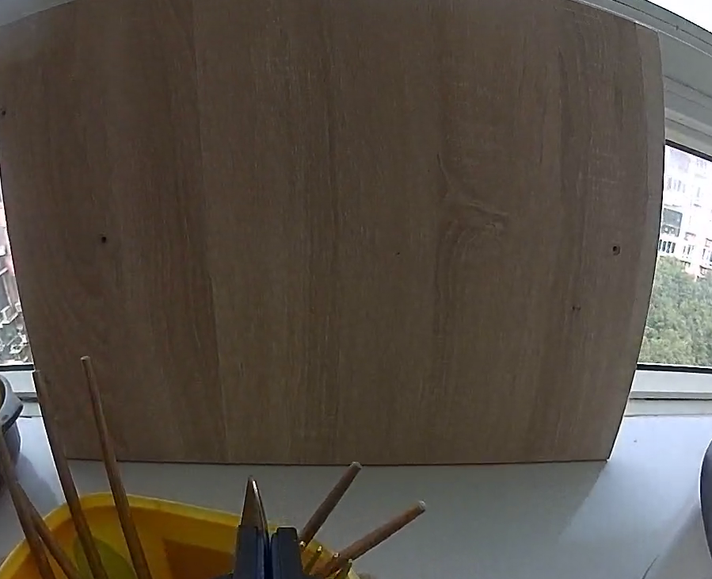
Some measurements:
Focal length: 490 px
depth from camera for the point at (434, 569)
(Unit: inches) Answer in a sentence. -> I'd estimate 12.2in.
depth from camera for the point at (657, 411)
(Unit: inches) Answer in a sentence. -> I'd estimate 20.6in.
depth from camera for the point at (50, 324)
(Unit: inches) Answer in a sentence. -> I'd estimate 13.8in.
